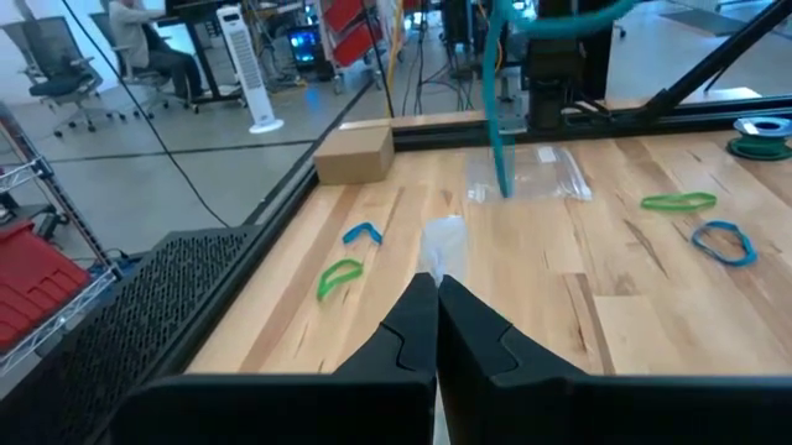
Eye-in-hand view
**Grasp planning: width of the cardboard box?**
4.8 inches

